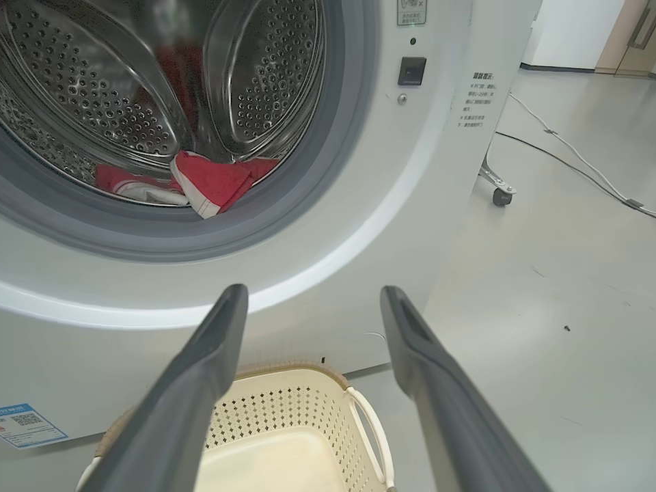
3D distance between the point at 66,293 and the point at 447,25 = 37.7 cm.
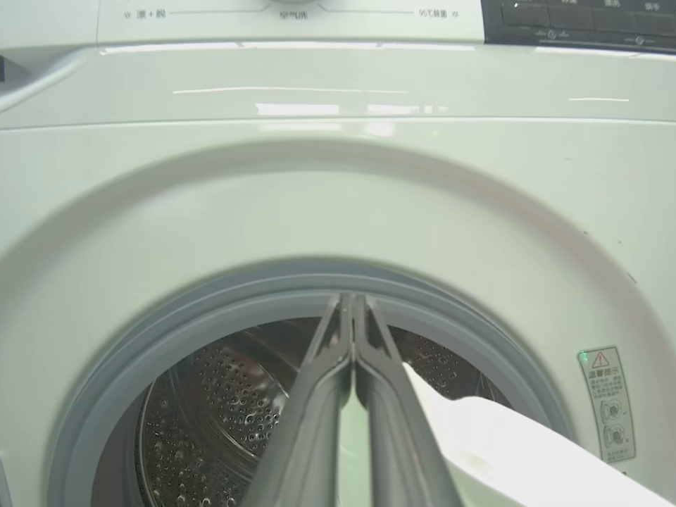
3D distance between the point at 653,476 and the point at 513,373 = 10.7 cm.
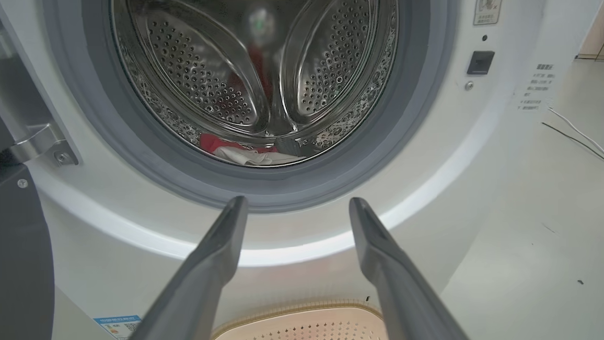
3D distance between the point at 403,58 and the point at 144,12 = 44.2 cm.
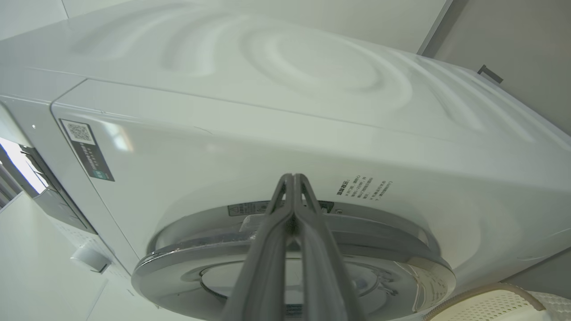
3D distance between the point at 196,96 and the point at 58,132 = 9.3 cm.
